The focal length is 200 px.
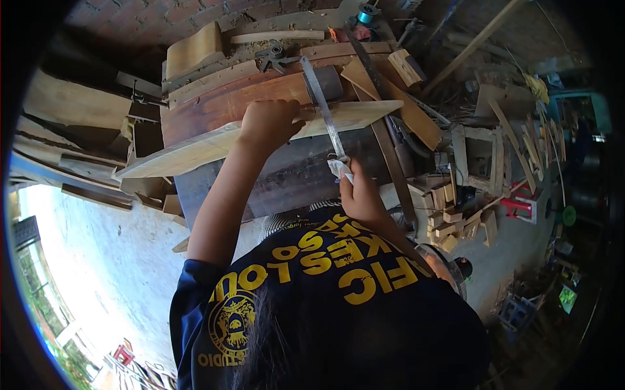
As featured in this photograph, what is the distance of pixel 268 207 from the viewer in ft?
1.966

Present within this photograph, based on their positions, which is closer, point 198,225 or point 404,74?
point 198,225

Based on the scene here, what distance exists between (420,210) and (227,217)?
1.581 meters

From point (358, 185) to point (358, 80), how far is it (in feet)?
1.238

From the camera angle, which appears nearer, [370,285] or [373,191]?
[370,285]

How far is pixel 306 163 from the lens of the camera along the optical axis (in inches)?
23.09

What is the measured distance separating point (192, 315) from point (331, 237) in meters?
0.219

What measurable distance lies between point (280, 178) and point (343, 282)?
1.438 feet

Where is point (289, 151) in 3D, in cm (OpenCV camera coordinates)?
(-7.4, -13.1, 57.8)

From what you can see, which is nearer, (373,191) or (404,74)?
(373,191)

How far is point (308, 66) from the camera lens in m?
0.292

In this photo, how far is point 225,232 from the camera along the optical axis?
0.269 meters

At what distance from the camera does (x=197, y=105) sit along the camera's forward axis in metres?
0.516

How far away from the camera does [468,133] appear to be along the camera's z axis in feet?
3.902

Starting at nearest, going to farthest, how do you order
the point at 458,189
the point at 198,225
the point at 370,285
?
the point at 370,285, the point at 198,225, the point at 458,189

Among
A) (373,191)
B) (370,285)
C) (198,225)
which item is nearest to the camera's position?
(370,285)

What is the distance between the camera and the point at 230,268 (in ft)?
0.804

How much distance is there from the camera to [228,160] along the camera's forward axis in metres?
0.259

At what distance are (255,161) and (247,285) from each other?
164 millimetres

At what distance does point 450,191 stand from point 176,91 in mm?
1848

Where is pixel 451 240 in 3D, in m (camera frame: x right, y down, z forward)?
(1.111, 0.364, 1.316)

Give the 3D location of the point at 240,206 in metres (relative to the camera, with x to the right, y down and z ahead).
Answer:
(-0.108, 0.015, 0.279)

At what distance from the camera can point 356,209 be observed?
0.309 meters
